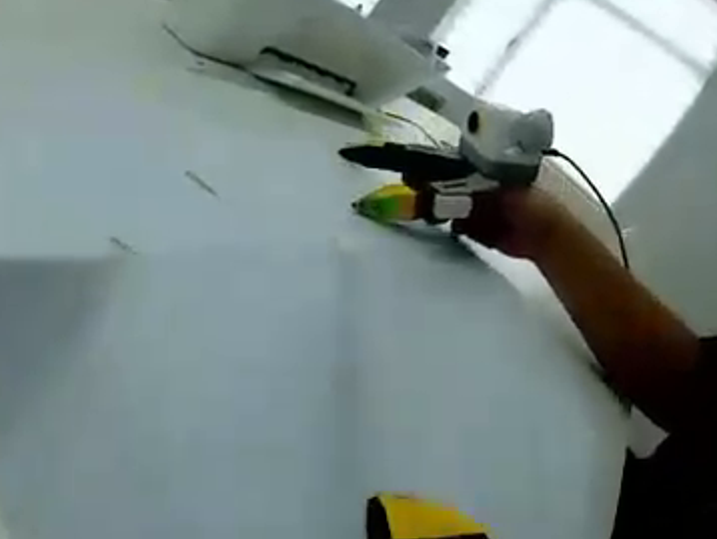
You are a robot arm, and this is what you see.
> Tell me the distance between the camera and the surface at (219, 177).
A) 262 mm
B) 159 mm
A)
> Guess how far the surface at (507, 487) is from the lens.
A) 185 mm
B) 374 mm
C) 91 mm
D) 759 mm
A)
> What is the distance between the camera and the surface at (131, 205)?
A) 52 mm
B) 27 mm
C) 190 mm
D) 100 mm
C)
